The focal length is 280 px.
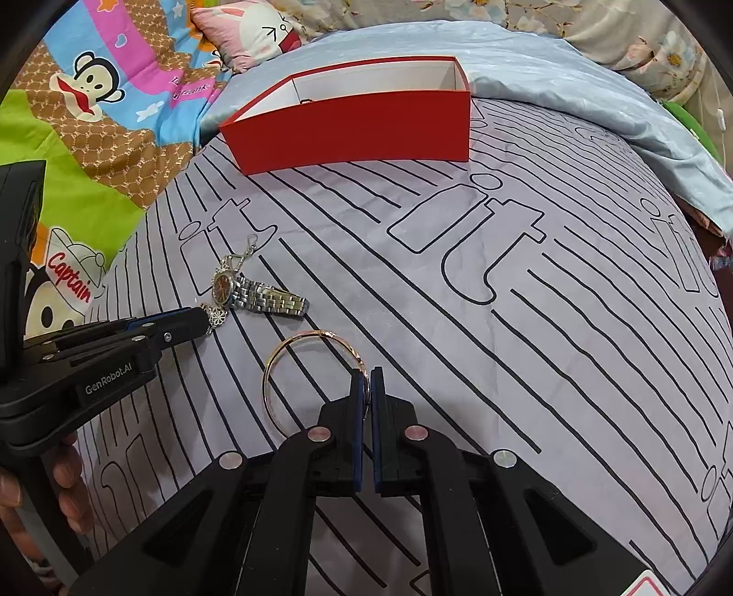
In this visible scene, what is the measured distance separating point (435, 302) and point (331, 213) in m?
0.10

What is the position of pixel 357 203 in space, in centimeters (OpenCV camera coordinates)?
(-0.8, -7.6, 19.8)

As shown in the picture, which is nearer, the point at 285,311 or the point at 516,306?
the point at 516,306

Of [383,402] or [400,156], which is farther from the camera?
[400,156]

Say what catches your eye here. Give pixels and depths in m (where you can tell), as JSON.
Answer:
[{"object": "striped grey cloth", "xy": [504, 321], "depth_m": 0.137}, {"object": "light blue sheet", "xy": [573, 83]}, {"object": "cartoon blanket", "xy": [92, 115]}, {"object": "thin gold bangle", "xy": [298, 367]}]

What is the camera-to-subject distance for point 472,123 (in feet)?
0.81

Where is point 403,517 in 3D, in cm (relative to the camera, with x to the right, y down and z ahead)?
(1.6, 9.2, 9.9)

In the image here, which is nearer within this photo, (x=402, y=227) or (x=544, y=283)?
(x=544, y=283)

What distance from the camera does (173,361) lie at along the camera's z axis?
0.16 meters

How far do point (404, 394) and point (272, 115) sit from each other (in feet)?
0.78

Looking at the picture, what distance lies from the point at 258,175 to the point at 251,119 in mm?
65

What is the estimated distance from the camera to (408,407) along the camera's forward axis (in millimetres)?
94

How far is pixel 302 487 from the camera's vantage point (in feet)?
0.18

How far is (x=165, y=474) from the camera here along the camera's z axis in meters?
0.12

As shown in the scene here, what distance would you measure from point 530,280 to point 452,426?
0.09 meters

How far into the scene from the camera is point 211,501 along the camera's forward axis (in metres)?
0.05

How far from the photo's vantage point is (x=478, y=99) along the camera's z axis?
28.1cm

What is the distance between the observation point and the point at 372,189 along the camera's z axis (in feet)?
0.67
